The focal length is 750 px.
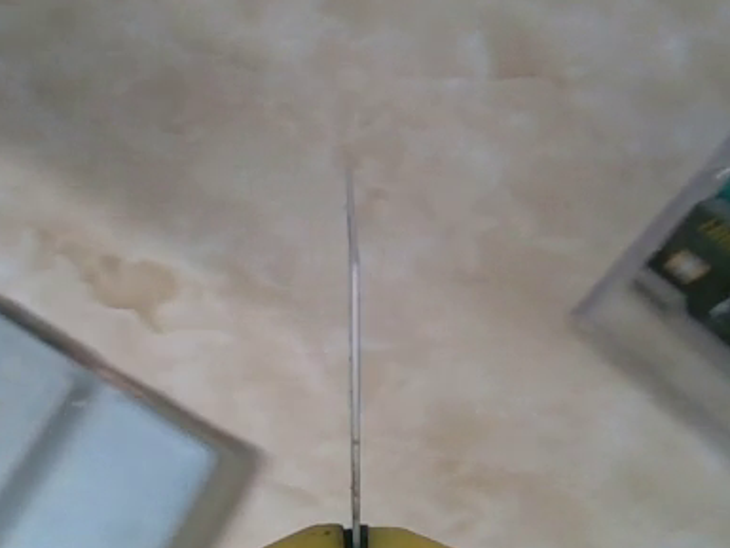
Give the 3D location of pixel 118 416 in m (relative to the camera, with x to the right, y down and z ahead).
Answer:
(-0.100, 0.058, 0.300)

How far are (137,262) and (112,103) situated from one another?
0.08m

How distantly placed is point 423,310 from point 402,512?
0.08m

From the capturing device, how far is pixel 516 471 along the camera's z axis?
282 millimetres

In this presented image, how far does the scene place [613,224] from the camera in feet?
1.01

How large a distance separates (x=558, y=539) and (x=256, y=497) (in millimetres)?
115

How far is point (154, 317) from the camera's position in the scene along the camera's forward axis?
31.9 centimetres

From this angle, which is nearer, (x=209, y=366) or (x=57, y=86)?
(x=209, y=366)

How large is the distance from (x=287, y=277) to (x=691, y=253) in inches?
6.20

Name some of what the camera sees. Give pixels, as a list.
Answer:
- thin card (351, 336)

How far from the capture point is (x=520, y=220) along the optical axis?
312mm

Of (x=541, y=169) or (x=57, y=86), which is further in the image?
(x=57, y=86)

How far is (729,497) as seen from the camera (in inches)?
10.66

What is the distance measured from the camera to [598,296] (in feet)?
0.98

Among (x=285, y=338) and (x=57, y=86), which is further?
(x=57, y=86)

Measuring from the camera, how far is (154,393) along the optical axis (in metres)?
0.31

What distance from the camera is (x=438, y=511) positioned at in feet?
0.92

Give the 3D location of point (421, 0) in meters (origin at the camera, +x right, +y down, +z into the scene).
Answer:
(0.027, -0.127, 0.350)
